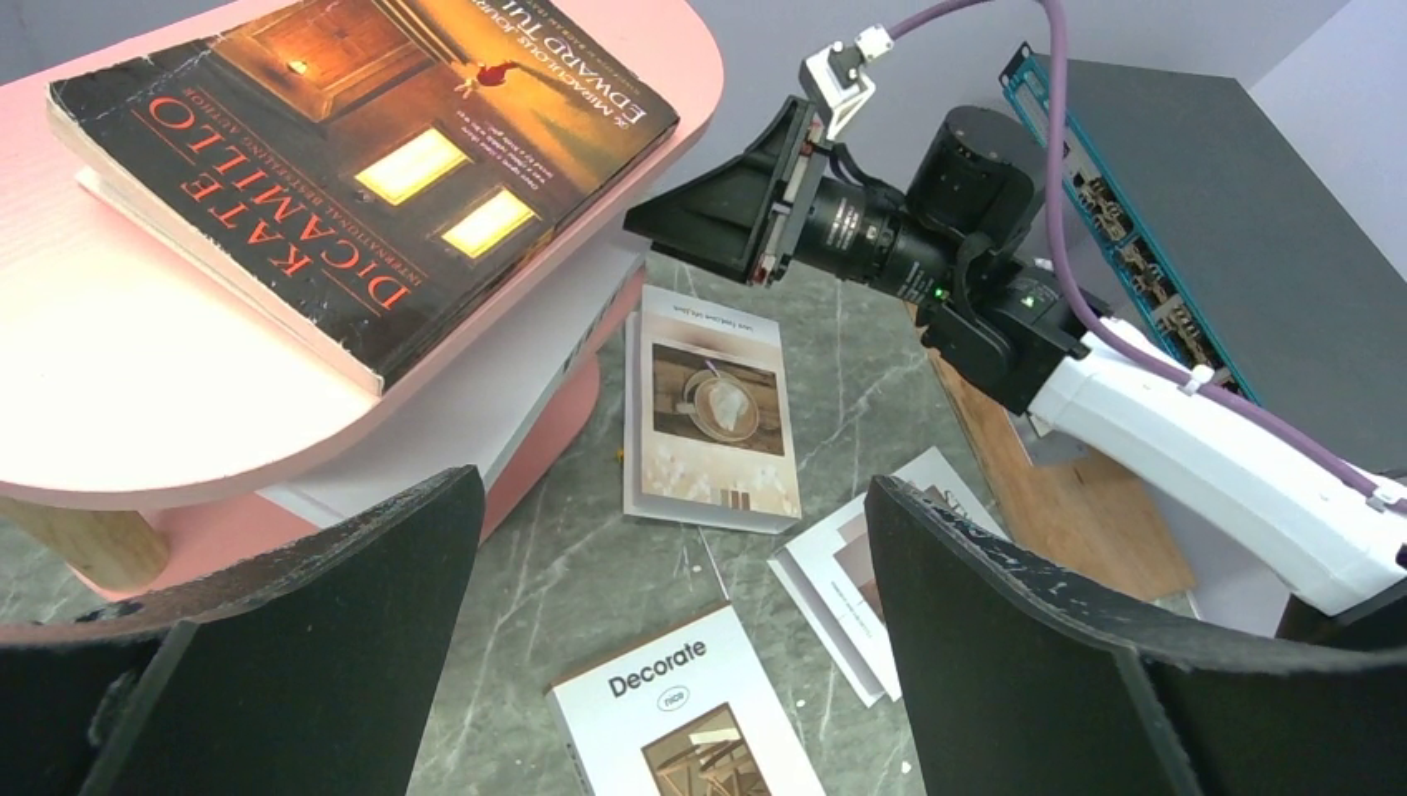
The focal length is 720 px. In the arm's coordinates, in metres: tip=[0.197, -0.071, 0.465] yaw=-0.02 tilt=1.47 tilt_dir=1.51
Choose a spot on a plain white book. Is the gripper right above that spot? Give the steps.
Plain white book: pixel (671, 717)
Spot straight below the gripper: (471, 750)
Offset right in the image ≈ 0.134 m
Offset up in the image ≈ 0.025 m
Image right, in the arm's axes = (cos(yaw), sin(yaw)) = (cos(-0.02), sin(-0.02)) = (1.000, -0.020)
Image up, in the arm's axes = (-sin(yaw), cos(yaw)) = (0.020, 1.000)
Move = offset right × image right + offset up × image up = 0.134 × (1.000, -0.020) + 0.025 × (0.020, 1.000) = (0.135, 0.022) m
New position = tip + move = (0.197, -0.071) + (0.135, 0.022) = (0.332, -0.049) m
Length of the move = √(0.135² + 0.022²) = 0.137 m
Lined up (within 0.02 m)? 0.137 ≥ 0.02, so no
